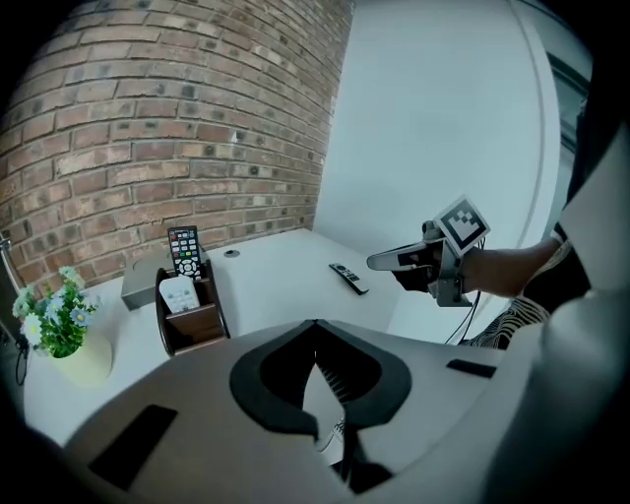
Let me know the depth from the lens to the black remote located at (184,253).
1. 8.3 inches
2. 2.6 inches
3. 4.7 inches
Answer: 1.
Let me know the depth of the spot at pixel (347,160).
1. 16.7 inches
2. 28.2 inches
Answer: 2.
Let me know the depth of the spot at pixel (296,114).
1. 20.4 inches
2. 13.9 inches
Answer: 1.
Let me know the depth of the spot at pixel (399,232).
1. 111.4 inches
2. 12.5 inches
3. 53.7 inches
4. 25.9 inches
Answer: 4.
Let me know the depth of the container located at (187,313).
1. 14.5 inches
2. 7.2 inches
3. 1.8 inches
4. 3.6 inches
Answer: 2.
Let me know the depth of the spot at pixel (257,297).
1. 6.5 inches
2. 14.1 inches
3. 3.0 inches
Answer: 2.
